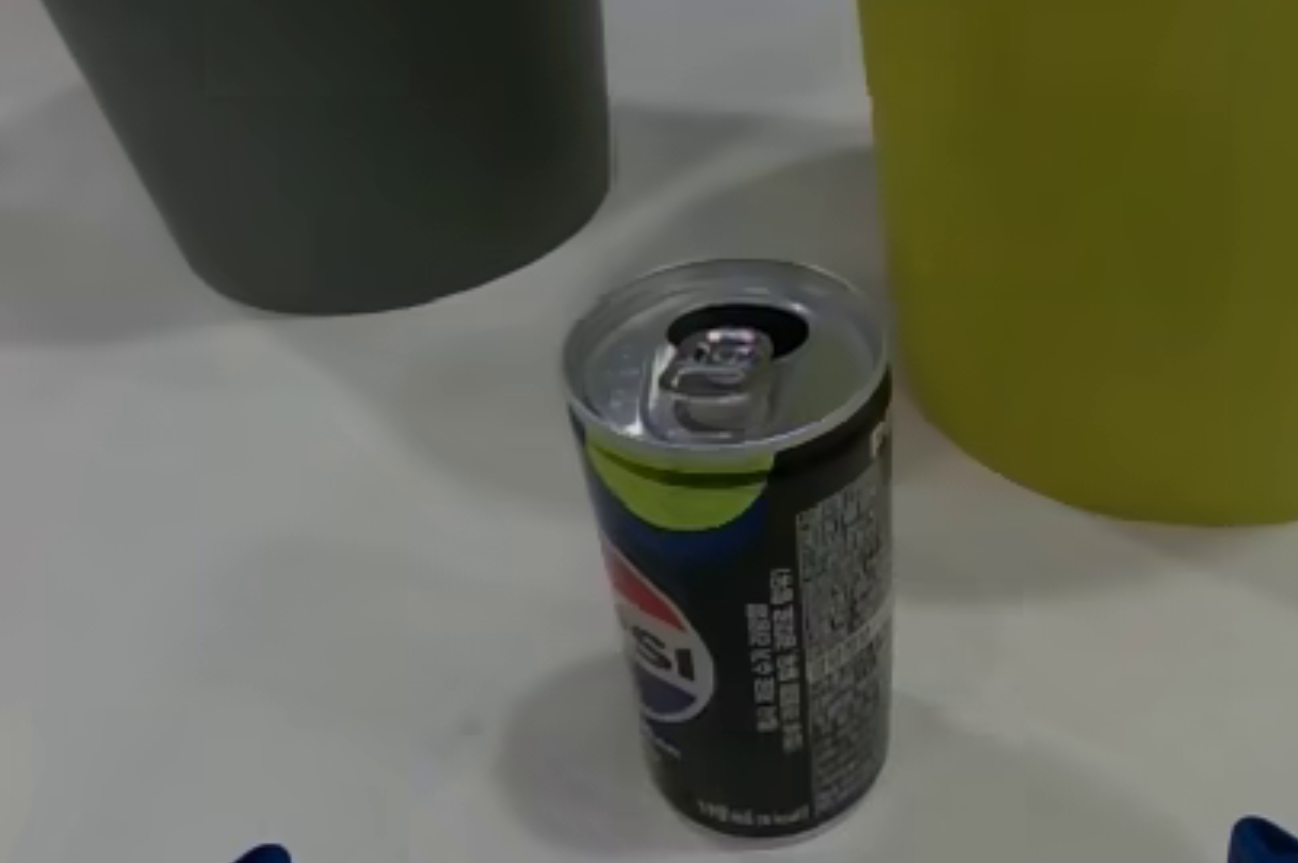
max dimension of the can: 0.11 meters.
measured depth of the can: 0.18 meters.
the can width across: 0.05 meters.
